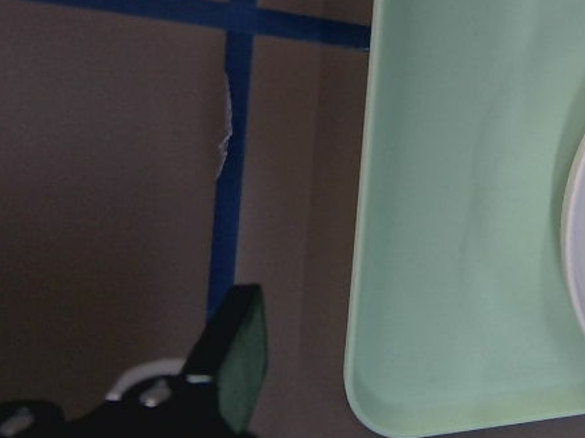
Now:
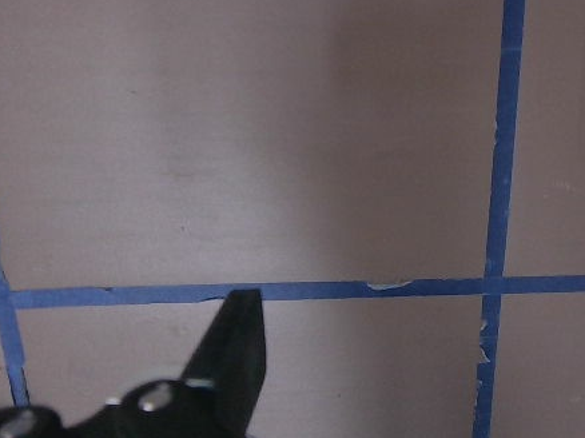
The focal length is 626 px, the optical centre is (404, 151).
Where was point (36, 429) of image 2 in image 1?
on the gripper
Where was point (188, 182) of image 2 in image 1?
out of view
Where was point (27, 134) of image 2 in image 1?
out of view
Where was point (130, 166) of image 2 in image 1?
out of view
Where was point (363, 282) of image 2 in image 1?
out of view
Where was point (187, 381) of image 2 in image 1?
on the gripper
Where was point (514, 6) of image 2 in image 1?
[220, 270]
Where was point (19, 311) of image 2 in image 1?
out of view
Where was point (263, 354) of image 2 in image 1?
on the gripper
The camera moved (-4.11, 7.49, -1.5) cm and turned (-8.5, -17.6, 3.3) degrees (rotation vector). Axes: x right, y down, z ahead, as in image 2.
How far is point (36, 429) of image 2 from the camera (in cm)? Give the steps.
Match in image 1: it moves with the camera, so can't triangulate
Estimated depth ≈ 9.2 cm
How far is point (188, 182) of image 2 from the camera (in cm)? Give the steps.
Match in image 1: out of view, so can't triangulate
Estimated depth ≈ 28.8 cm
